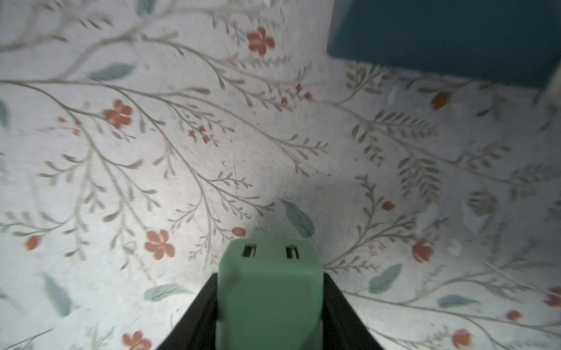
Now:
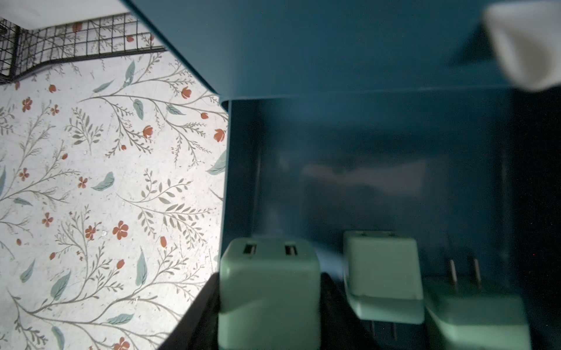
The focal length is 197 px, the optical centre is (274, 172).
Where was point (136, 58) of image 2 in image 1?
out of view
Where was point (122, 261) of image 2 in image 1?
out of view
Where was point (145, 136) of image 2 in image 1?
out of view
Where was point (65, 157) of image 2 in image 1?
out of view
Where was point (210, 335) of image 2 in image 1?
on the gripper
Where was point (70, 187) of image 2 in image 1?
out of view
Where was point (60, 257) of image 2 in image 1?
out of view
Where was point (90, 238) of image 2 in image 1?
out of view
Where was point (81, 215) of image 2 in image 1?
out of view
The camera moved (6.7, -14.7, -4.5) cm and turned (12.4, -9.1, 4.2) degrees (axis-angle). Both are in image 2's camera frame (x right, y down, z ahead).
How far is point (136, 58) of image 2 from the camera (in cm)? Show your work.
In image 1: out of view, so can't triangulate
Depth: about 21.0 cm
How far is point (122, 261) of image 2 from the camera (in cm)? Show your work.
In image 1: out of view, so can't triangulate
Depth: about 18.6 cm
